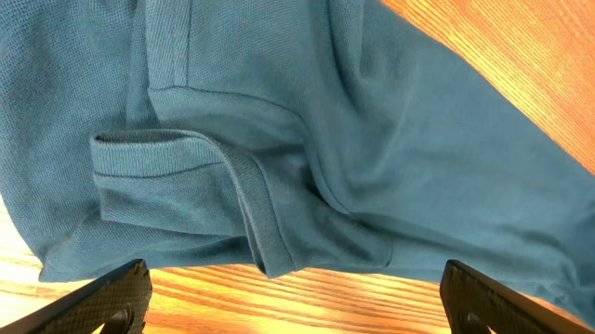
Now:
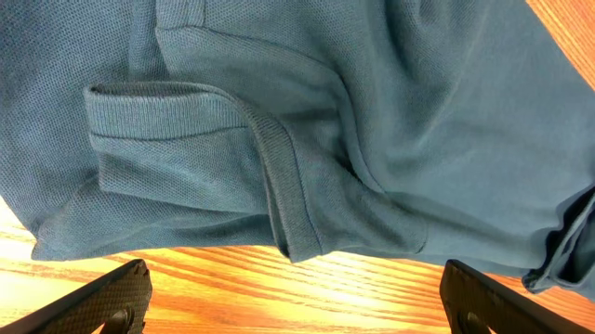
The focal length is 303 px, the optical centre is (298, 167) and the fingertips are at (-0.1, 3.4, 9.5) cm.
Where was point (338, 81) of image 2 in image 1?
[301, 123]
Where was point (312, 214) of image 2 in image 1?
[285, 235]
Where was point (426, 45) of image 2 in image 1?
[368, 93]
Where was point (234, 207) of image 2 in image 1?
[216, 230]
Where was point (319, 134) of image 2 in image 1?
[288, 165]
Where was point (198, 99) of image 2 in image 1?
[183, 143]
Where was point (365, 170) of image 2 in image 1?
[330, 195]
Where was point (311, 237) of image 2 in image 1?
[284, 255]
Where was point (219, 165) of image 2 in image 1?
[202, 195]
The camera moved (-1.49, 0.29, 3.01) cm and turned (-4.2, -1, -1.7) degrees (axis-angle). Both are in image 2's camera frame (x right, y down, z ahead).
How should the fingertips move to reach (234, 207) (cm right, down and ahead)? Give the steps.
Same point in image 1: (216, 230)
Lens distortion: small
Without the rotation = (216, 230) rotated by (4.2, 1, 1.7) degrees = (221, 205)
Disparity in x = 221 - 234 = -13 px
Pixels from centre = 221 - 298 = -77 px
Depth = (focal length · move right - pixels from centre · move ahead) / disparity = (303 · (-1.49) - (-77) · 3.01) / (-13) = (-451.47 - (-231.77)) / (-13) = -219.7 / (-13) = 16.9 cm
Right of the camera = (x - centre x) · depth / focal length = (234 - 298) · 16.9 / 303 = -3.6 cm
Down from the camera = (y - centre y) · depth / focal length = (207 - 167) · 16.9 / 303 = 2.2 cm
Offset = (right, down, depth) - fingertips = (-3.6, 2.2, 16.9) - (-0.1, 3.4, 9.5) = (-3.5, -1.2, 7.4) cm
Between the fingers? no
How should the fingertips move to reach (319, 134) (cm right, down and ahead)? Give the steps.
Same point in image 1: (288, 165)
Lens distortion: small
Without the rotation = (288, 165) rotated by (4.2, 1, 1.7) degrees = (294, 143)
Disparity in x = 294 - 319 = -25 px
Pixels from centre = 294 - 298 = -4 px
Depth = (focal length · move right - pixels from centre · move ahead) / disparity = (303 · (-1.49) - (-4) · 3.01) / (-25) = (-451.47 - (-12.04)) / (-25) = -439.43 / (-25) = 17.6 cm
Right of the camera = (x - centre x) · depth / focal length = (319 - 298) · 17.6 / 303 = 1.2 cm
Down from the camera = (y - centre y) · depth / focal length = (134 - 167) · 17.6 / 303 = -1.9 cm
Offset = (right, down, depth) - fingertips = (1.2, -1.9, 17.6) - (-0.1, 3.4, 9.5) = (1.3, -5.3, 8.1) cm
Between the fingers? no
